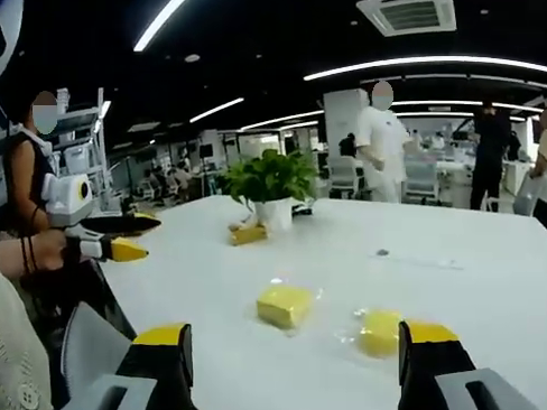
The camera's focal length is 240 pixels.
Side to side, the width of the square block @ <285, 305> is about 9.8 centimetres.
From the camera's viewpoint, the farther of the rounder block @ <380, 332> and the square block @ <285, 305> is the square block.
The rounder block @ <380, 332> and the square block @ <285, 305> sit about 18.0 centimetres from each other.
